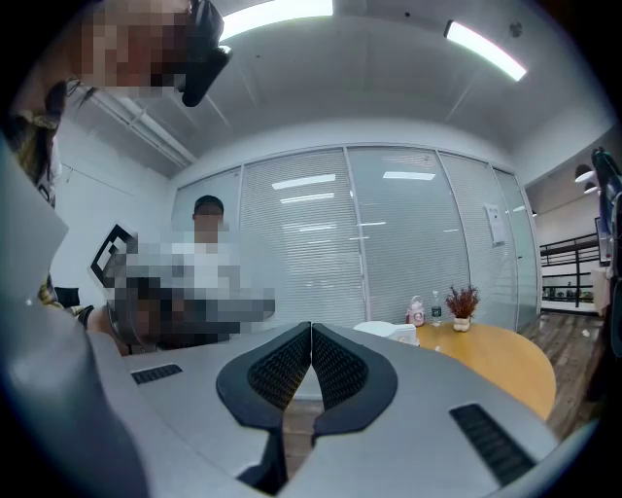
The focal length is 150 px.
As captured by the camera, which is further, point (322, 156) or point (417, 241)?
point (322, 156)

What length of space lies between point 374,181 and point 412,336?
1201mm

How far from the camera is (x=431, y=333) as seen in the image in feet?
2.075

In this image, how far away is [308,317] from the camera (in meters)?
1.070

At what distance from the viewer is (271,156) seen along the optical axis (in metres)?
1.260

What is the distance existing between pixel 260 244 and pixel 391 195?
1174 millimetres

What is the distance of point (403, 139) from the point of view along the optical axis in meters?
1.174

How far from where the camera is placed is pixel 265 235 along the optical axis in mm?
1183

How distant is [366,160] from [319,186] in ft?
1.740

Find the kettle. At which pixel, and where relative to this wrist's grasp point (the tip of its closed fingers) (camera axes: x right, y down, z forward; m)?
(386, 333), offset (0.205, 0.173, 0.236)

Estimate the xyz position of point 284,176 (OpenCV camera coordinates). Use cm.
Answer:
(-26.4, -66.6, 124.2)

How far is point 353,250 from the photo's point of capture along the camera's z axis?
1103mm

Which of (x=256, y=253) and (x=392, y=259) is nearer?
(x=392, y=259)

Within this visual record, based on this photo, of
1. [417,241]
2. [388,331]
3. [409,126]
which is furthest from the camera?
[409,126]

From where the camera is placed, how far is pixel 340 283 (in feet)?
3.550

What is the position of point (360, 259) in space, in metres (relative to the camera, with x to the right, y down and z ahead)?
(0.357, 0.073, 1.089)

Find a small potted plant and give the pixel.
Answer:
(461,305)

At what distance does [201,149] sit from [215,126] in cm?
40.9

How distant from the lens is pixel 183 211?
132.5cm
